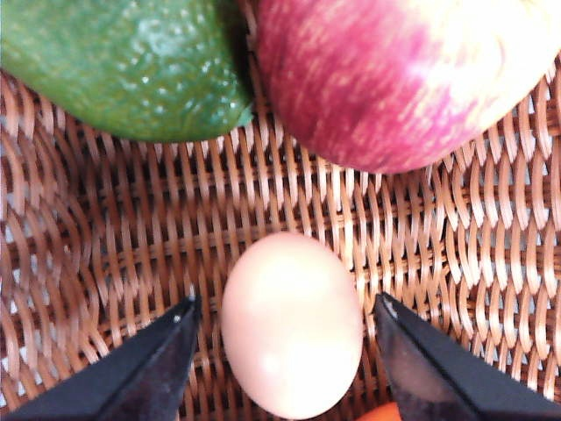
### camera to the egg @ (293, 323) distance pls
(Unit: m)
about 0.11 metres

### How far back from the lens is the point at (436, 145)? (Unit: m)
about 0.09 metres

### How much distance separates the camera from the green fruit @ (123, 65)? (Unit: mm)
about 88 millimetres

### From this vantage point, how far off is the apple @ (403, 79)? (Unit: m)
about 0.08 metres

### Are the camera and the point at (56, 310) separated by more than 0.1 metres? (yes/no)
yes

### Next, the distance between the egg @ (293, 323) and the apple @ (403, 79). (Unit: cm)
about 7 centimetres

